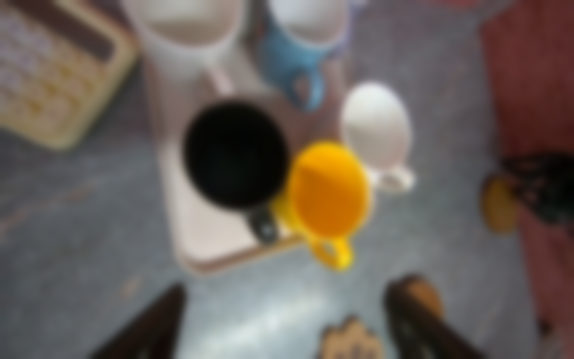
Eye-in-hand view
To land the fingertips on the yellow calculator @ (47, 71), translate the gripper 20.7 centimeters to the left, 8.7 centimeters up and 13.9 centimeters forward.
